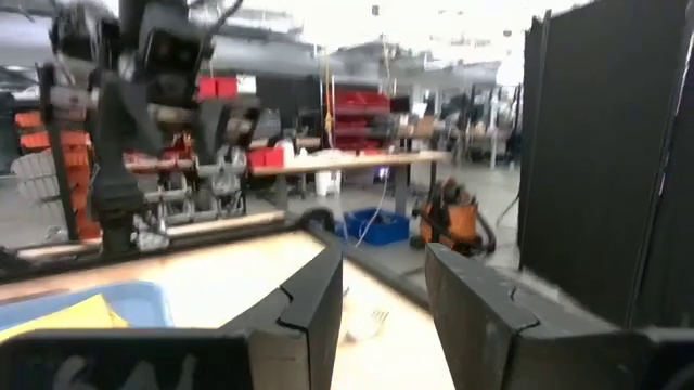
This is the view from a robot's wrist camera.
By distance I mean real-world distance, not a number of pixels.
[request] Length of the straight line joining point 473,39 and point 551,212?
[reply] Approximately 4.01 meters.
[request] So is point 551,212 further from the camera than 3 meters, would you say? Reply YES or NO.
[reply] NO.
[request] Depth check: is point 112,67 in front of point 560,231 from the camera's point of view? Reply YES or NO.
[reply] YES.
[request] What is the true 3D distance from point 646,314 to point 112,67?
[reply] Approximately 2.10 meters.
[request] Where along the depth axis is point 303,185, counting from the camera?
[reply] Approximately 4.54 meters.
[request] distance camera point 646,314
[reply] Approximately 1.56 meters.
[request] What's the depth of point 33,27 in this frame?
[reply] Approximately 4.07 meters.
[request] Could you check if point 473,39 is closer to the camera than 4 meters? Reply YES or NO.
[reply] NO.
